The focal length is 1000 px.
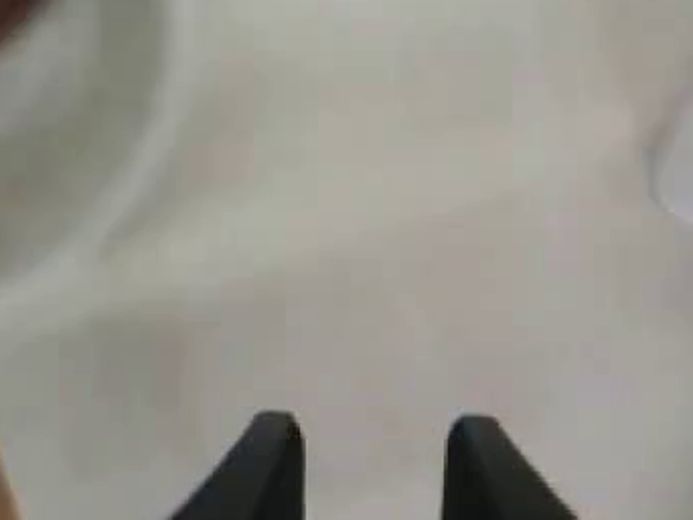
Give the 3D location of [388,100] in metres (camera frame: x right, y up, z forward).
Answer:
(0.011, 0.042, 0.261)

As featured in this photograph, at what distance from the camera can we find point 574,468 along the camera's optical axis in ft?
1.023

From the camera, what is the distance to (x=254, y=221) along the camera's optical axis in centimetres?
26.2

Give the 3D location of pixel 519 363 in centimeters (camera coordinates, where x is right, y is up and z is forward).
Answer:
(5.1, -3.0, 29.5)

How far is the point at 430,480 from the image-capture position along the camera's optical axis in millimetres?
300

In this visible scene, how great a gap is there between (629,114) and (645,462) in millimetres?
113

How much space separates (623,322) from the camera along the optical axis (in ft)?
0.989

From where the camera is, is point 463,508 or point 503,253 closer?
point 463,508

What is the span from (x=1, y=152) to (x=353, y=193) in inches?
3.53

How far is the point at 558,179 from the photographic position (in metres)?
0.281

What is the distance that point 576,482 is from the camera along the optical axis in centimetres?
31.4

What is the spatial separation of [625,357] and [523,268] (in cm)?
4.7

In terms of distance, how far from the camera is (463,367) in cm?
29.1

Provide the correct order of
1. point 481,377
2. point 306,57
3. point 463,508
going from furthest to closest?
point 481,377 > point 306,57 > point 463,508

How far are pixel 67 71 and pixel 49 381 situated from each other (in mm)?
84

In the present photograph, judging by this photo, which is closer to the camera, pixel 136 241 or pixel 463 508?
pixel 463 508

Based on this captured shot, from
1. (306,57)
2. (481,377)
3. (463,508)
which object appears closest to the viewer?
(463,508)

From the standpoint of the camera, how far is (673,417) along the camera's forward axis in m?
0.316

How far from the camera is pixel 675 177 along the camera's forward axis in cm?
28.8

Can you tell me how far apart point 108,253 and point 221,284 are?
3.0cm

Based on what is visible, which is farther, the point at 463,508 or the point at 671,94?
the point at 671,94

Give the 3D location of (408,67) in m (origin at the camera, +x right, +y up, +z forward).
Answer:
(0.016, 0.050, 0.260)

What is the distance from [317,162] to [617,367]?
0.116 metres
